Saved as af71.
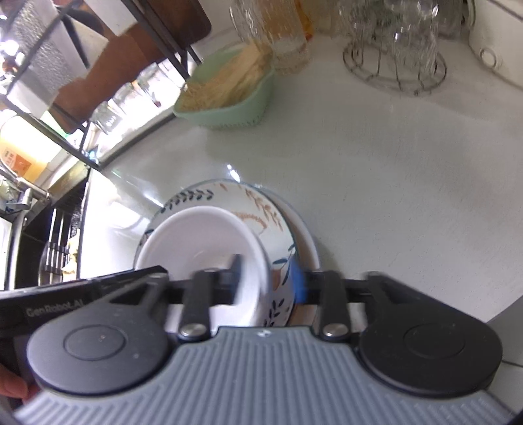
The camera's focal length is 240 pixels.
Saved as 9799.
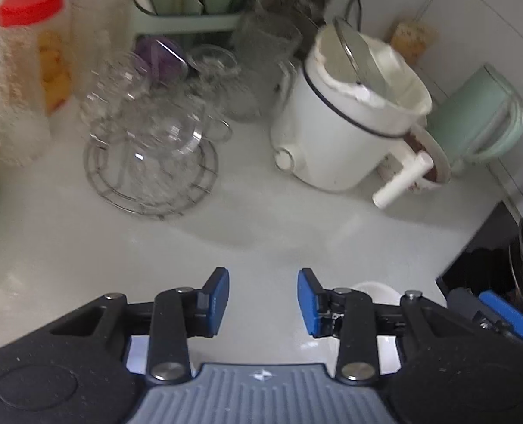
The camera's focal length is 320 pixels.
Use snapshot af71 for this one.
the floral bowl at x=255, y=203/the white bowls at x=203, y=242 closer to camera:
white bowls
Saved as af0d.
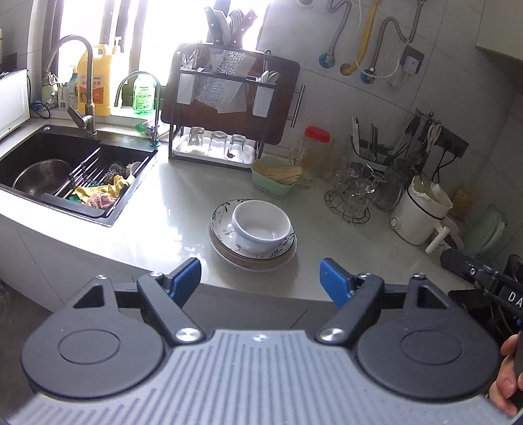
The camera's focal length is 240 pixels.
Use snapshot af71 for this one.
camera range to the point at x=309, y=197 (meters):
0.253
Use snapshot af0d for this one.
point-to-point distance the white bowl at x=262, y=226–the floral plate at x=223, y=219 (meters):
0.090
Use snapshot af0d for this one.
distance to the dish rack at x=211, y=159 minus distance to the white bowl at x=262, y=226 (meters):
0.212
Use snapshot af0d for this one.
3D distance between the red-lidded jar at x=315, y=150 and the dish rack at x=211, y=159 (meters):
0.338
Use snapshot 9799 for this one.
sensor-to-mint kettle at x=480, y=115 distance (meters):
0.517
